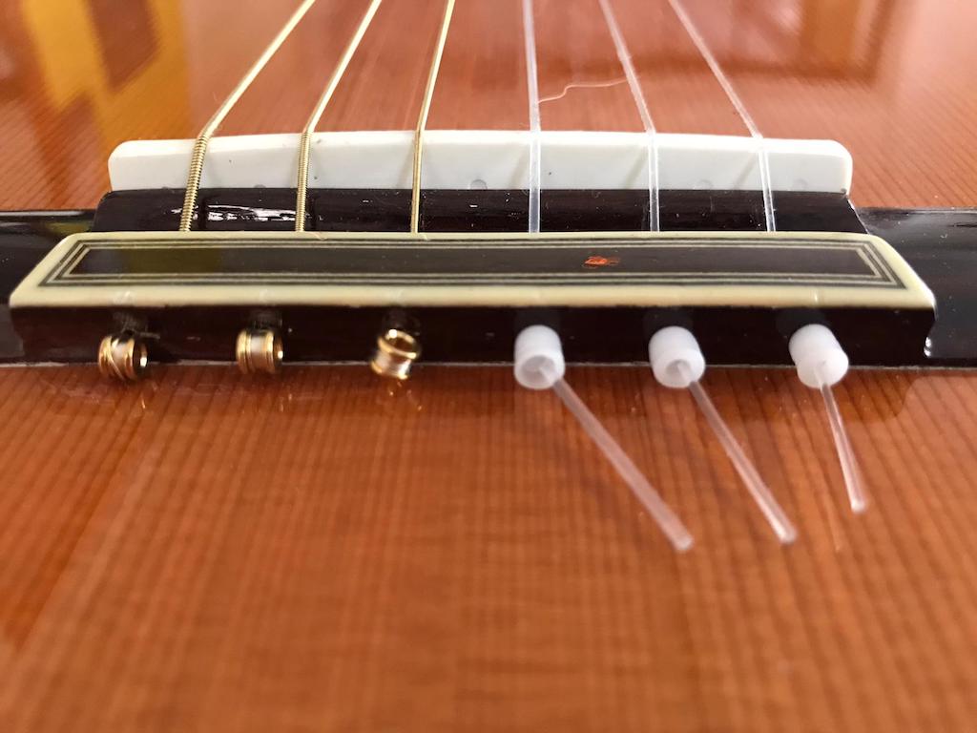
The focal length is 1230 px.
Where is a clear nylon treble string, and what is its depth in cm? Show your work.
Position in the image: (626, 470)
Edges: (556, 381), (689, 547)
Apparent span = sqrt((689 - 556)**2 + (547 - 381)**2) = 213 px
Real span ~ 1.7 cm
Depth = focal length * real span / apparent span = 1230 * 1.7 / 213 = 9.8 cm
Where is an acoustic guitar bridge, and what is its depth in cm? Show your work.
Position in the image: (475, 293)
Edges: (16, 293), (933, 300)
Apparent span = sqrt((933 - 16)**2 + (300 - 293)**2) = 917 px
Real span ~ 7.9 cm
Depth = focal length * real span / apparent span = 1230 * 7.9 / 917 = 10.6 cm
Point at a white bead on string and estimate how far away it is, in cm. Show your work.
Position in the image: (550, 374)
Edges: (521, 331), (687, 548)
Apparent span = sqrt((687 - 521)**2 + (548 - 331)**2) = 273 px
Real span ~ 2.3 cm
Depth = focal length * real span / apparent span = 1230 * 2.3 / 273 = 10.4 cm
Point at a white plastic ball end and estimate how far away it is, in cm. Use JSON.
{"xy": [818, 356], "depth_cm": 10.3}
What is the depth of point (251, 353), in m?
0.10
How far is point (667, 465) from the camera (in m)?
0.10
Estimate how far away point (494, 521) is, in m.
0.10
